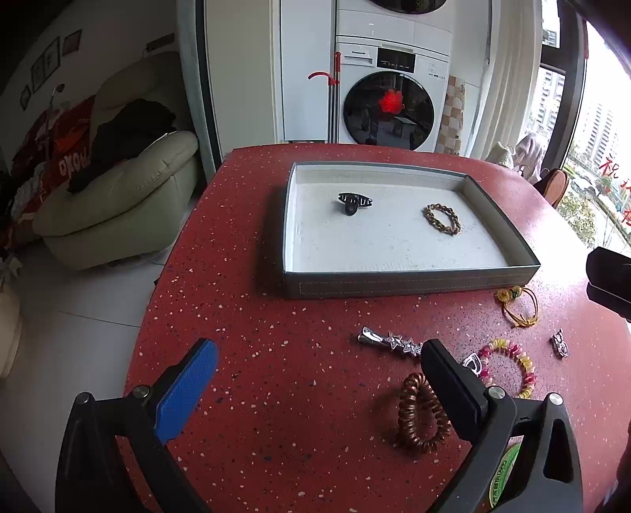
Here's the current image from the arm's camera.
Operator: Please give distance of the spot at (355, 427) from the spot at (510, 165). (in cm) Reply in plain English.
Robot: Looks like 103.9 cm.
Operator: So how much further back is the spot at (209, 168) than the spot at (355, 427), then, in cm? Reply in plain English.
Robot: I'd say 85.6 cm.
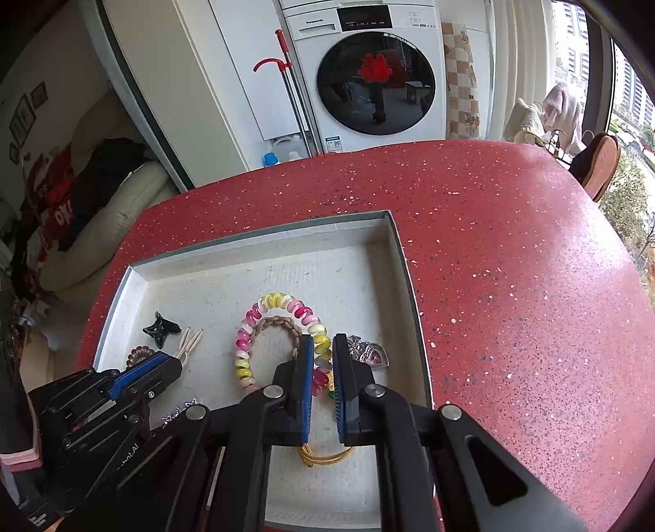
Operator: Please give distance of the spot at (449, 245) from the spot at (408, 150). (in cm) Reply in plain English.
Robot: Looks like 17.6 cm.
Operator: So how much further back is the spot at (408, 150) than the spot at (339, 489), then, in cm? Reply in plain English.
Robot: I'd say 18.2 cm.
